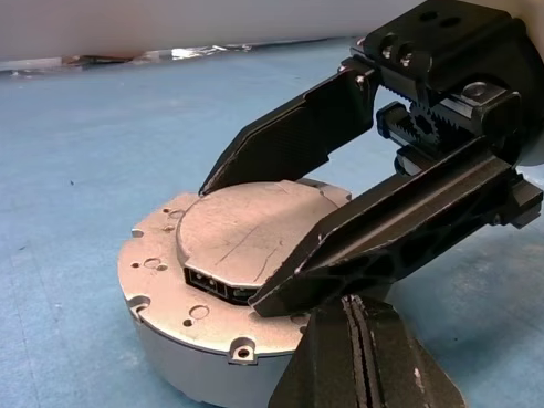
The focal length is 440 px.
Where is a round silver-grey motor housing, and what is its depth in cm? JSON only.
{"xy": [197, 257], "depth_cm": 12.4}
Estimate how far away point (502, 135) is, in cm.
11.9
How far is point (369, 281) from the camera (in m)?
0.113
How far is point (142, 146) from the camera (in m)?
0.313
